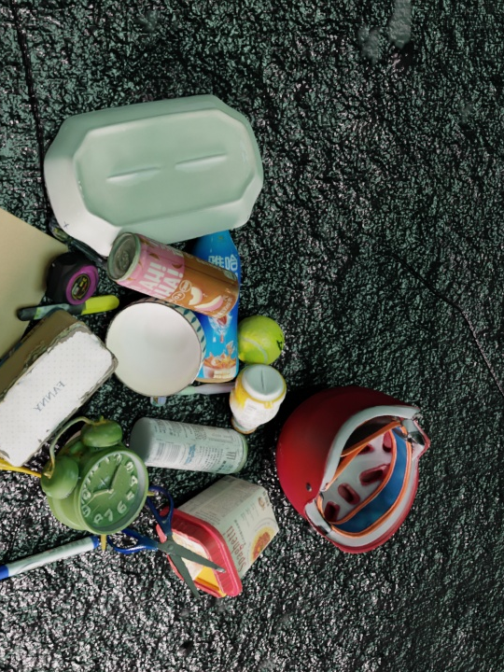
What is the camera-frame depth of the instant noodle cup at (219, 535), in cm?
109.8
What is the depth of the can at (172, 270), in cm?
93.7
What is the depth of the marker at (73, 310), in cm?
96.8
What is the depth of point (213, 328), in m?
1.002
